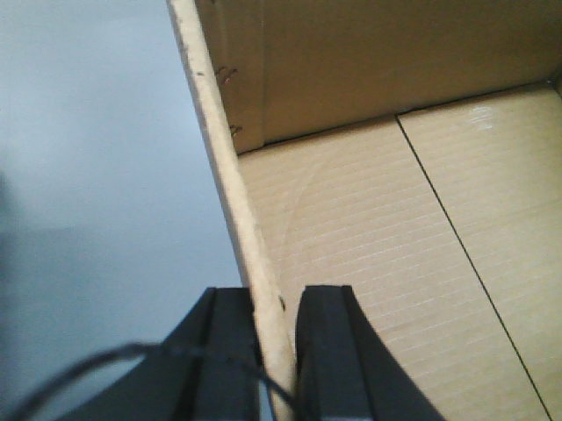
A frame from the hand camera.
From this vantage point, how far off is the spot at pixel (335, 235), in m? The depth is 0.311 metres.
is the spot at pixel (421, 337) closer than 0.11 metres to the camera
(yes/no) No
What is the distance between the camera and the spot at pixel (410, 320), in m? Its depth is about 0.290 metres.
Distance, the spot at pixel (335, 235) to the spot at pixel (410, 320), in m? Somewhere around 0.075 metres.
